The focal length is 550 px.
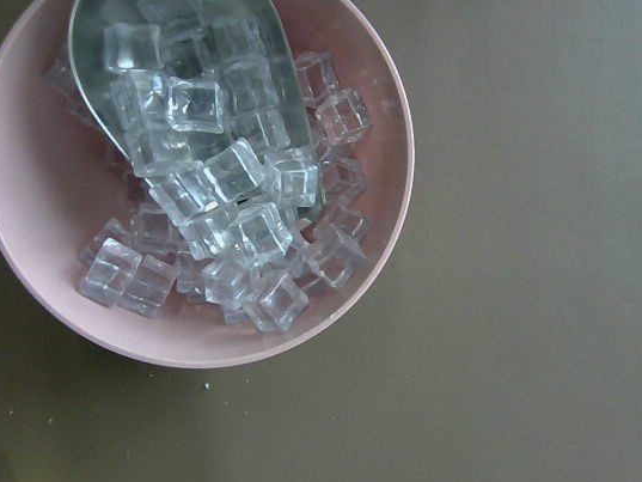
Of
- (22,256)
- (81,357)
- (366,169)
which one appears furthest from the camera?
(81,357)

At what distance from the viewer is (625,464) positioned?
370 mm

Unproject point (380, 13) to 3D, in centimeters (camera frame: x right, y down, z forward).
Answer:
(3.9, -14.7, 35.8)

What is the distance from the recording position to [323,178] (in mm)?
308

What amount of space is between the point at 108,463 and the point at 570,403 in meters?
0.305

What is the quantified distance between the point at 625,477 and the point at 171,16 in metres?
0.402

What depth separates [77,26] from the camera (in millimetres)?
247

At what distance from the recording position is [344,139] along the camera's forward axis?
0.308 meters

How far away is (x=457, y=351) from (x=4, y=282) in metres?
0.290

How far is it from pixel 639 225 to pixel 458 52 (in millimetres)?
169

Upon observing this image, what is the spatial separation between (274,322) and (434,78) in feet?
0.638

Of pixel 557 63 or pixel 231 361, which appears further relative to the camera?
pixel 557 63

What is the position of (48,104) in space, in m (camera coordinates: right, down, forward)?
(-0.138, -0.069, 0.286)

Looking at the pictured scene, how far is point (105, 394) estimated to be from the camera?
35.2 centimetres

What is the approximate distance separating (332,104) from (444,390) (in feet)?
0.649

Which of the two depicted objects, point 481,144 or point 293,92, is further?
point 481,144

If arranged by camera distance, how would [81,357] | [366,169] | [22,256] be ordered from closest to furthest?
[22,256], [366,169], [81,357]

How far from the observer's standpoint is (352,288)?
0.884 ft

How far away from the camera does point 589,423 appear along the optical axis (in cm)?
36.8

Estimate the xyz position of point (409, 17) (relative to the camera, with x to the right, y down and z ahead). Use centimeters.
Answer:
(5.8, -14.5, 35.9)

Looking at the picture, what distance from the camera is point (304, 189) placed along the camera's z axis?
0.268m

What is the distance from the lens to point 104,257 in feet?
0.939
